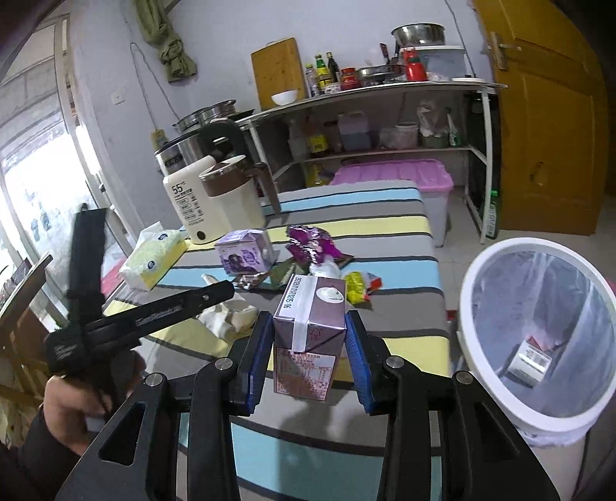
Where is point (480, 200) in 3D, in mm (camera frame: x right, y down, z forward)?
(892, -301, 943)

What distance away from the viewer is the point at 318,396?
5.21 inches

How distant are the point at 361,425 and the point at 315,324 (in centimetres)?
10.0

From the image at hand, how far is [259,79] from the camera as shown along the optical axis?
3.633 feet

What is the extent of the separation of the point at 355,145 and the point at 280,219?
907mm

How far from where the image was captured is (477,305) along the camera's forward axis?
0.747 feet

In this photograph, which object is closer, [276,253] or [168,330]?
[168,330]

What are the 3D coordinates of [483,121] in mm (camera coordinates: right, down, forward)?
(832, -646, 730)

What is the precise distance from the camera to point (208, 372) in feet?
0.235

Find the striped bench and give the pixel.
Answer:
[404, 308]

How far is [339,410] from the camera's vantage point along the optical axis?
153 mm

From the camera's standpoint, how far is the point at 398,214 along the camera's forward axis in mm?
344

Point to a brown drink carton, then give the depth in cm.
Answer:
[308,332], 11.3 cm

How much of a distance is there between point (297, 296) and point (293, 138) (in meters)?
1.245

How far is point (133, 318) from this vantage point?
0.112 meters

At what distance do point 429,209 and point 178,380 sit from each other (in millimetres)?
982

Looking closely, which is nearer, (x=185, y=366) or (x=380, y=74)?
(x=185, y=366)

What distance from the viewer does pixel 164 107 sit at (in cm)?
115.3

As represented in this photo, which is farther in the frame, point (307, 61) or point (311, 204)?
point (307, 61)

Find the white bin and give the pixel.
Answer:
[539, 332]
